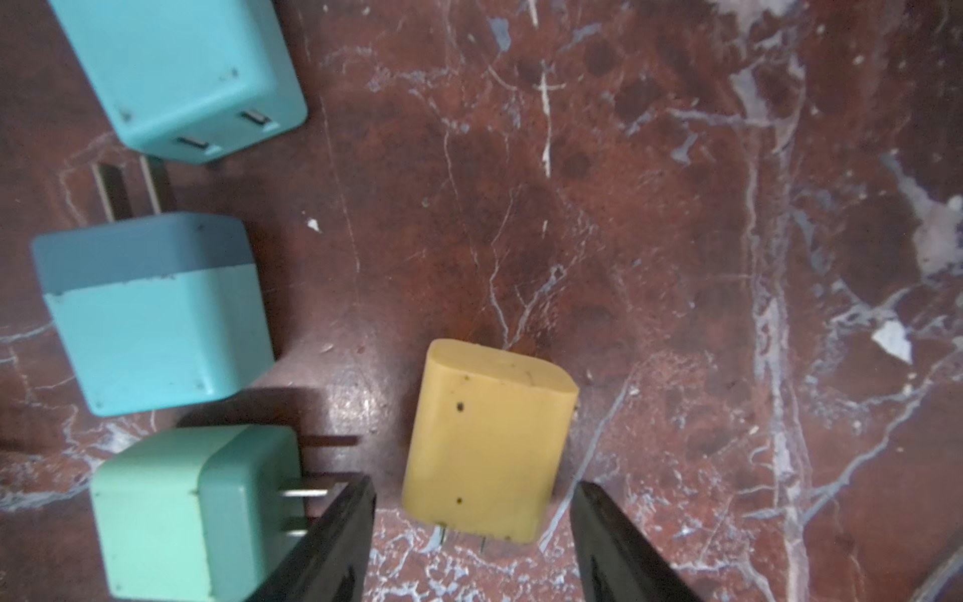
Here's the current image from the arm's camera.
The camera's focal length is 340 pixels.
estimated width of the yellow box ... 4.1 cm
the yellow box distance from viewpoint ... 9.0 cm
